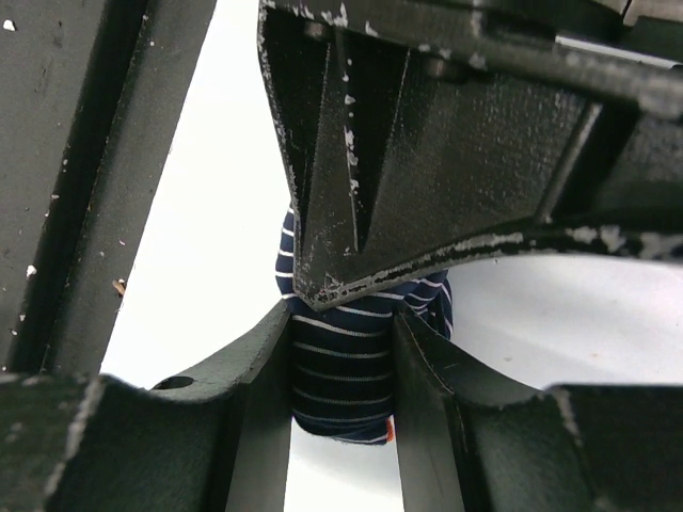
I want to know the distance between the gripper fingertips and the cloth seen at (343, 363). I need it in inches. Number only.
1.2

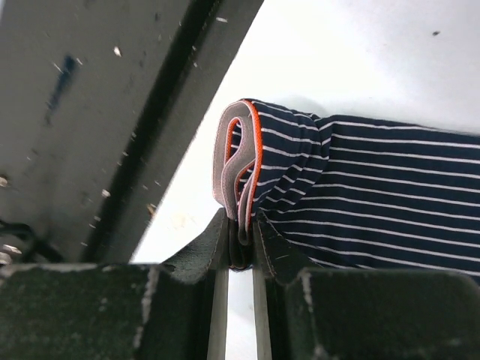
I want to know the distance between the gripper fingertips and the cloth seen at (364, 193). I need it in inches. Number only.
2.5

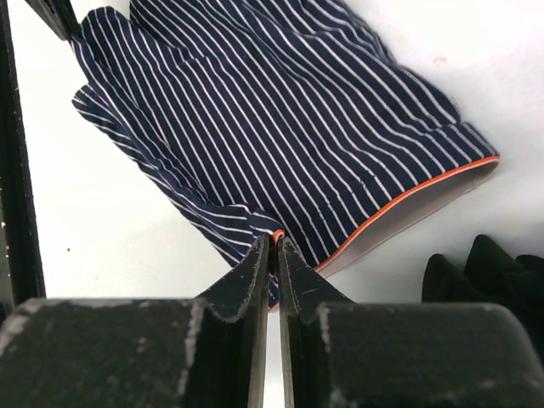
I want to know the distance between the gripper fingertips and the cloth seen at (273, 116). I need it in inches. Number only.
3.8

